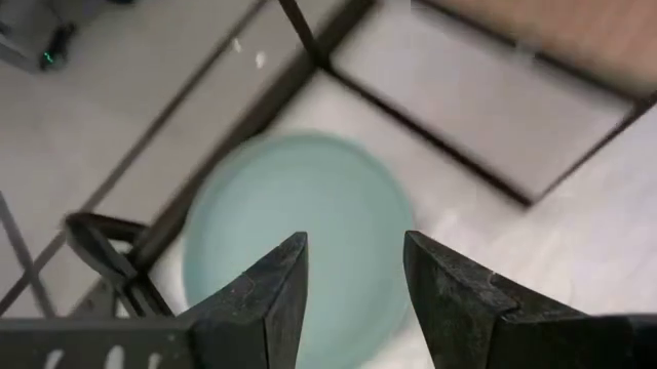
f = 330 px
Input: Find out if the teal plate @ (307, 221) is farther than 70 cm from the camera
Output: no
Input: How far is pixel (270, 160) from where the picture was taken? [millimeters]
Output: It's roughly 323 mm from the lens.
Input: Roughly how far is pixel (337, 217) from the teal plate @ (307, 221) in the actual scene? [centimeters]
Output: That's roughly 3 cm.
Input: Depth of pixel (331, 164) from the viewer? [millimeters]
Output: Depth: 302 mm.
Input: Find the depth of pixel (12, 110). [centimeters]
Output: Roughly 199 cm.
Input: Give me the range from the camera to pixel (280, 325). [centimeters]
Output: It's about 7 cm away.
